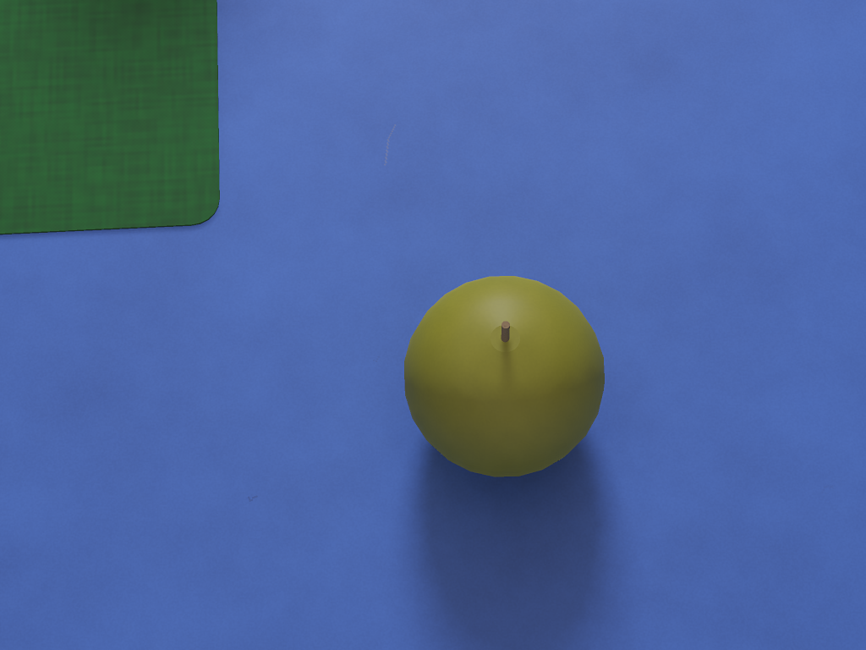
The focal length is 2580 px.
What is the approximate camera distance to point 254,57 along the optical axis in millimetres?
893

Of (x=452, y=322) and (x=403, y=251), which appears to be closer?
(x=452, y=322)

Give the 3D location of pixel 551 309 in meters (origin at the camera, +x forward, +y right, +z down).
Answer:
(0.793, 0.037, -0.005)

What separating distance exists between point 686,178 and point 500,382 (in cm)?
13.0

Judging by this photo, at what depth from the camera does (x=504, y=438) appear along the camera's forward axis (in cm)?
78.5

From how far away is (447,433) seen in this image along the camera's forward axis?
2.594 ft

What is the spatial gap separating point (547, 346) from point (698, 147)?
0.414ft

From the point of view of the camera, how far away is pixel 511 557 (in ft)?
2.679

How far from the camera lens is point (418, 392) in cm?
79.5

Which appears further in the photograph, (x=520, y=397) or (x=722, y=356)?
(x=722, y=356)

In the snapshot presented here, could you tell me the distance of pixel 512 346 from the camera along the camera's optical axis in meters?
0.783

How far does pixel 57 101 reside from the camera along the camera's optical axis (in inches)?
34.86

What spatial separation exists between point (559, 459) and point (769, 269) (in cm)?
10.5

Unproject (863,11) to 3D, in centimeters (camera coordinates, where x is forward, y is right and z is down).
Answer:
(89.7, 15.0, -10.9)

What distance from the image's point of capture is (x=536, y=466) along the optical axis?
800 mm

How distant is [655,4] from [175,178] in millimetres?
178

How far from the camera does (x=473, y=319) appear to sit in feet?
2.586

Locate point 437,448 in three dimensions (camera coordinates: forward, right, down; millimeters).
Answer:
(804, 1, 39)

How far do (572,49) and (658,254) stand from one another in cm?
8.3

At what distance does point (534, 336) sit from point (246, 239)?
126 mm

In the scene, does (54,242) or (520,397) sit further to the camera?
(54,242)
